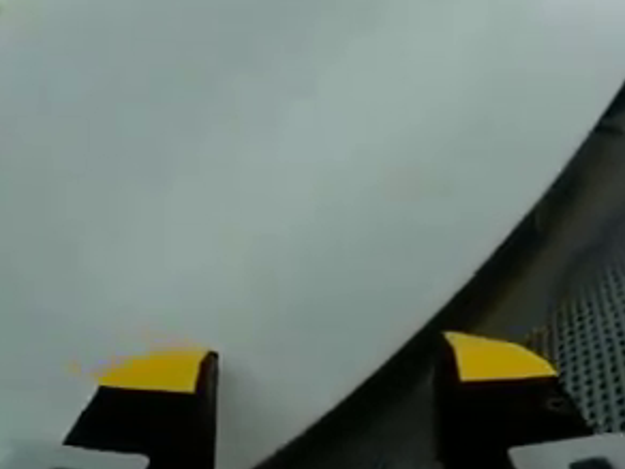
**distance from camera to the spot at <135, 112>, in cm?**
~17 centimeters.

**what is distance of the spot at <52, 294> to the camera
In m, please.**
~0.15 meters.

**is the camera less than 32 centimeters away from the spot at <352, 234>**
Yes.

